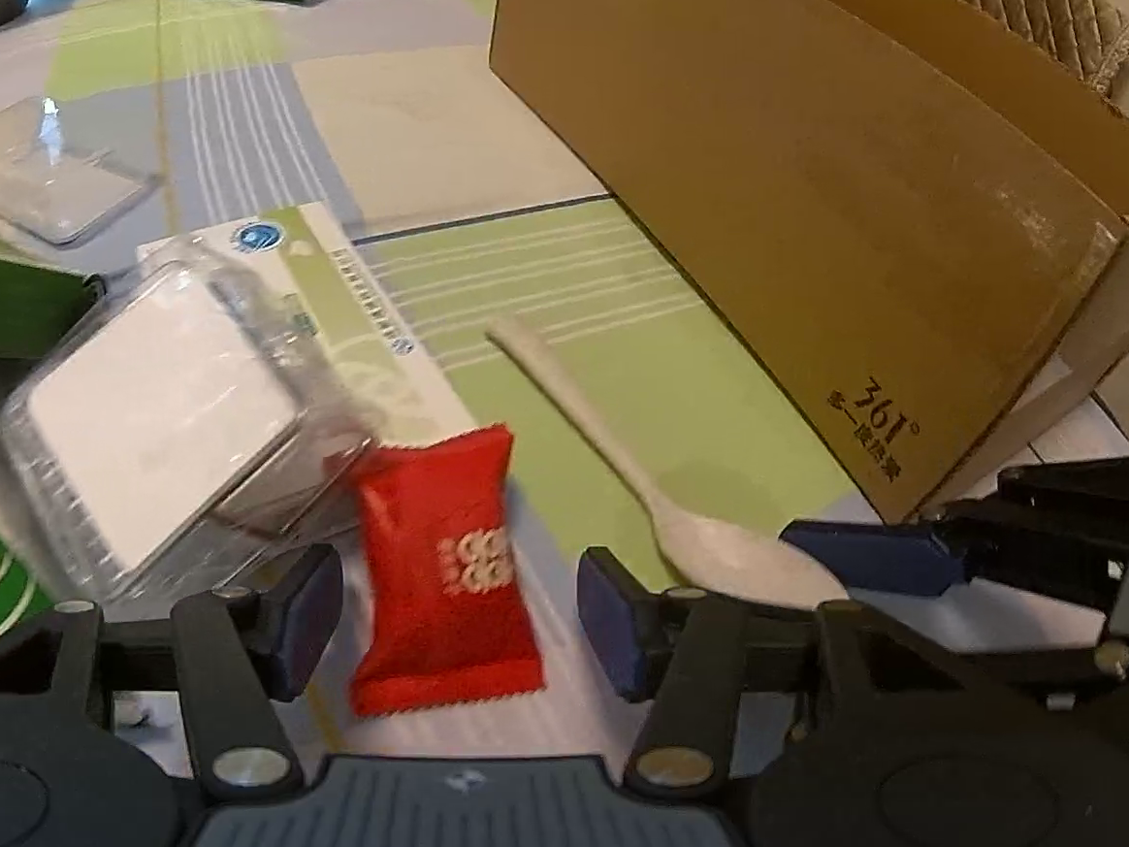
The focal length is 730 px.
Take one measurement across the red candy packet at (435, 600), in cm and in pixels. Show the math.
True span ≈ 6.2 cm
Opposite edges: (415, 447), (450, 705)
Span in pixels = sqrt((450 - 415)^2 + (705 - 447)^2) = 260 px
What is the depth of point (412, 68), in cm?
38.6
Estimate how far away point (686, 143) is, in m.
0.261
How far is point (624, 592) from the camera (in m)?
0.112
